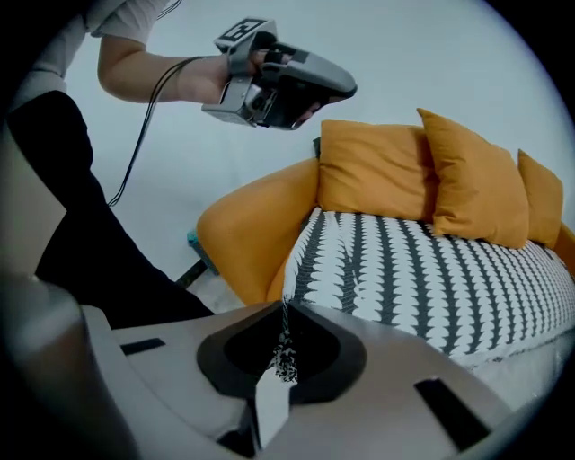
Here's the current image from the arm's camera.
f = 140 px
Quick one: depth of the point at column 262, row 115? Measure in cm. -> 17.1
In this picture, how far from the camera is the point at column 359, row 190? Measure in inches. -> 16.9
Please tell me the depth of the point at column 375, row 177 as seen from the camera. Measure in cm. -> 40.9
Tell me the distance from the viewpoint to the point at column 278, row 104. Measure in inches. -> 6.2
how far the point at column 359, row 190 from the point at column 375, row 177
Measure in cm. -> 7.5
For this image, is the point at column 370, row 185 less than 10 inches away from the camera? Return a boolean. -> false
